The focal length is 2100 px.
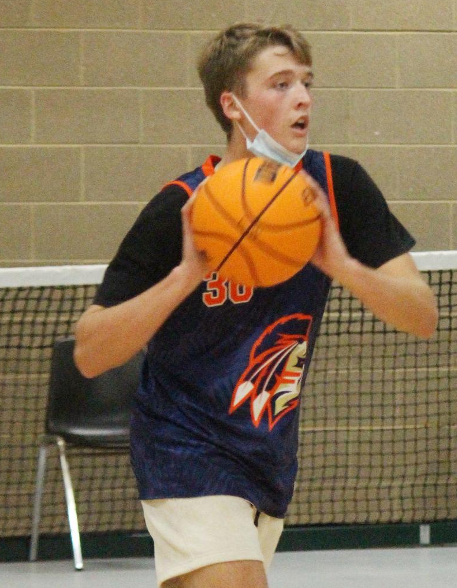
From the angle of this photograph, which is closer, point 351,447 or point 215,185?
point 215,185

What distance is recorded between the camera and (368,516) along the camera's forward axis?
11887mm

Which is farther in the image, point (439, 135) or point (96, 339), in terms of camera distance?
point (439, 135)

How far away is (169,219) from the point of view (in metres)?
4.47

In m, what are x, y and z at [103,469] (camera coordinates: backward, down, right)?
(-11.68, 0.98, -0.70)

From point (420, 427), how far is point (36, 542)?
94.1 inches

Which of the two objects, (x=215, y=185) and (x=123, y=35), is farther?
(x=123, y=35)

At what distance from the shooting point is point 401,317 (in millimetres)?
4278

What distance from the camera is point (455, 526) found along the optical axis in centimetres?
1172

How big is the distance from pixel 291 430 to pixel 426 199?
769 cm

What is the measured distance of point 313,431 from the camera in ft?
38.9

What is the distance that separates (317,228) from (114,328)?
1.51 feet

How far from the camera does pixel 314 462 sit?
39.0 ft

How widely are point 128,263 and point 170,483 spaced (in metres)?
0.48

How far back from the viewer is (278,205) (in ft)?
13.5

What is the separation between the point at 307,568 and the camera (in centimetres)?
1039

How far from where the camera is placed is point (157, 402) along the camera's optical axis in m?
4.48

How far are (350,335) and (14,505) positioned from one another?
2.13m

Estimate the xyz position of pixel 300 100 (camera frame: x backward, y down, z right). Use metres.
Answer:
(-4.56, -0.42, 0.16)

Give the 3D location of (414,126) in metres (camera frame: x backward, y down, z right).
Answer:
(-12.11, -0.97, 1.08)

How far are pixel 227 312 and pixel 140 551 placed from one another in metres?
6.92
